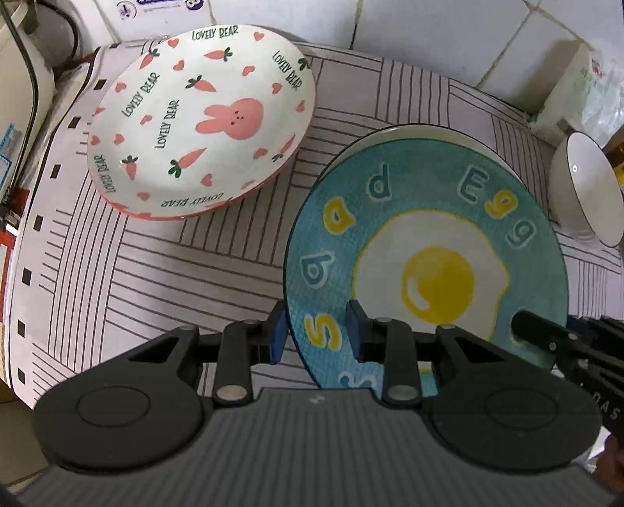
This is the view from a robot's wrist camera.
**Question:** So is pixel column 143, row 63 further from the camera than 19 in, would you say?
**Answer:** no

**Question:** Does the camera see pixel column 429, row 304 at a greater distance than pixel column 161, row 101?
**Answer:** no

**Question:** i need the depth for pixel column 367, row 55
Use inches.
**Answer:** 9.8

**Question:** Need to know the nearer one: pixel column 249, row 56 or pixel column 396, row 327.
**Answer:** pixel column 396, row 327

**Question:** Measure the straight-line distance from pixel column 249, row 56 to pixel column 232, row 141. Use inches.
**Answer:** 3.6

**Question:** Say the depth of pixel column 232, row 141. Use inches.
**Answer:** 8.4

